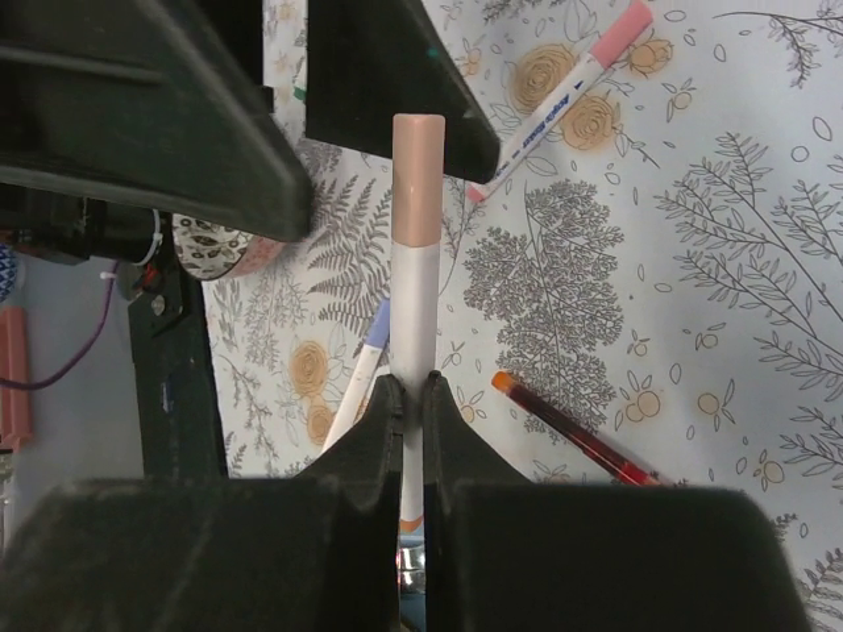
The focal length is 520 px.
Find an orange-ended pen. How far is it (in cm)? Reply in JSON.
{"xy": [615, 464], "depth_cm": 23.0}
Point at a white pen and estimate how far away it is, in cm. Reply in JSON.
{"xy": [416, 132], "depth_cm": 12.0}
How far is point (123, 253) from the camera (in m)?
0.484
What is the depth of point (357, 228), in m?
0.353
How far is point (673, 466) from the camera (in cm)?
22.2
